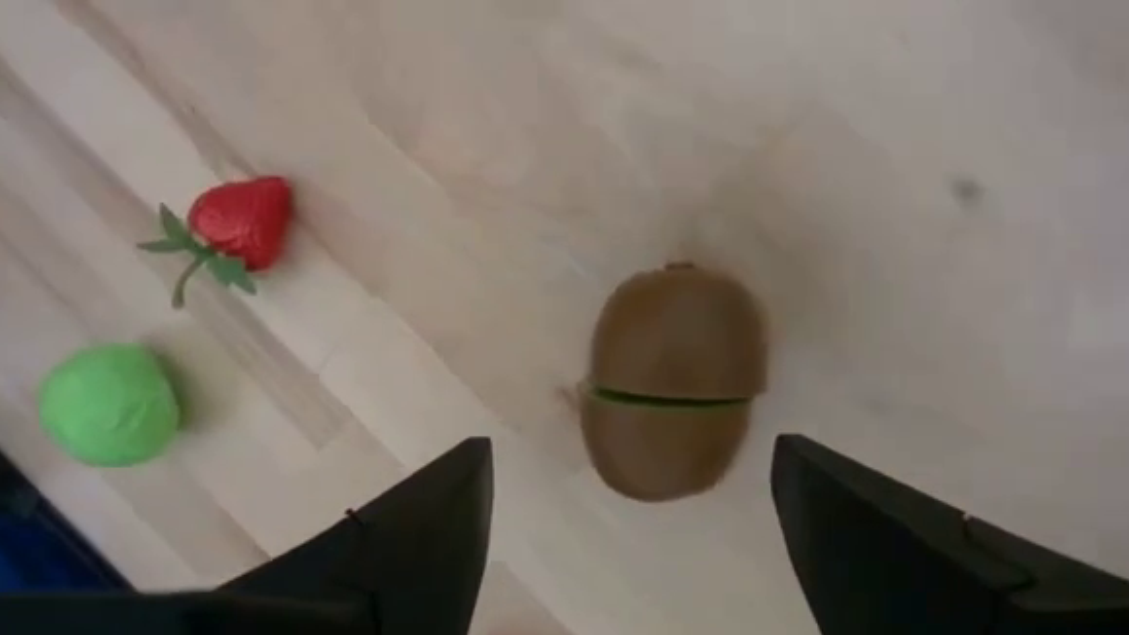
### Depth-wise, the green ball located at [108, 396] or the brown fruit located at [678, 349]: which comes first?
the brown fruit

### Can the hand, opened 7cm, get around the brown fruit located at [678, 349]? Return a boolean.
true

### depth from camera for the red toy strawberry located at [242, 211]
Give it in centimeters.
about 21.1cm

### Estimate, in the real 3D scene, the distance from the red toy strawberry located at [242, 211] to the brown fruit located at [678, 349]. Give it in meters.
about 0.154m

